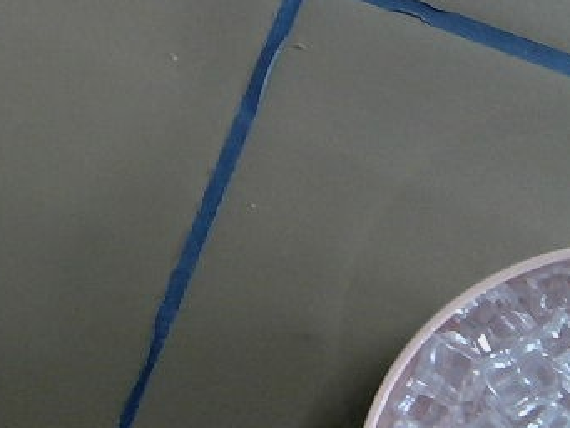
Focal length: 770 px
> I want to know how far pixel column 77, row 35 is from the camera.
39.4 cm
> How far from the camera would you say pixel column 422, row 403 is?
35.0 cm
> Is pixel column 432, row 54 out past 30 cm from the camera?
yes
> Say how far pixel column 371, row 266 is from pixel column 569, row 183.
10.3 cm
